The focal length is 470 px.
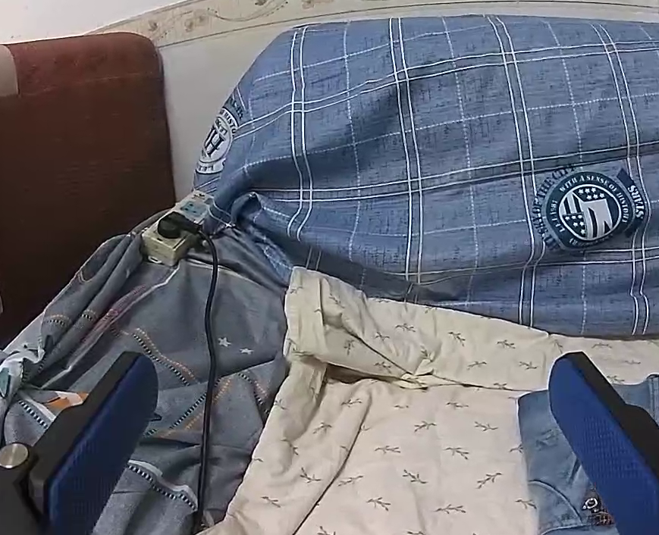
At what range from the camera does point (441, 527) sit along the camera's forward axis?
36.0 cm

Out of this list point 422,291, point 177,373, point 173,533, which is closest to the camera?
point 173,533

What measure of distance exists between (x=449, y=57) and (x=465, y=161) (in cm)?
15.1

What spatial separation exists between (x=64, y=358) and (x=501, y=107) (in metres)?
0.61

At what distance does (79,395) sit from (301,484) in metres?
0.23

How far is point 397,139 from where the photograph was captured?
2.051 feet

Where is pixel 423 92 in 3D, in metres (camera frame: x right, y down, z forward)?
(0.129, -0.241, 0.601)

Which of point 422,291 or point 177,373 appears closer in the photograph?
point 177,373

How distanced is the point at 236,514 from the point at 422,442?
0.675 feet

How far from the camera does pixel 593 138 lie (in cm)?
53.5

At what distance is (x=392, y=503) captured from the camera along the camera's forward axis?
0.39 metres

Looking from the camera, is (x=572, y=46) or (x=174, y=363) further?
(x=572, y=46)

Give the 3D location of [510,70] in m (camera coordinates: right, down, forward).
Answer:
(0.249, -0.268, 0.564)

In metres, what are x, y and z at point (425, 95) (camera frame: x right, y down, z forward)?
(0.132, -0.235, 0.601)

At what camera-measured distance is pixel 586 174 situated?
550mm

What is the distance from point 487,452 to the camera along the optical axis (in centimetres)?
43.6

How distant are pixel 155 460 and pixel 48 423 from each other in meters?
0.10

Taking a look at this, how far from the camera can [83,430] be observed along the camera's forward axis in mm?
82

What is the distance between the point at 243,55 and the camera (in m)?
0.94

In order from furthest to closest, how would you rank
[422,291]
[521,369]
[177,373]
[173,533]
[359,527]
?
[422,291], [521,369], [177,373], [359,527], [173,533]

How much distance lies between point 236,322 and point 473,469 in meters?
0.33

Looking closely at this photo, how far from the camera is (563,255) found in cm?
54.5
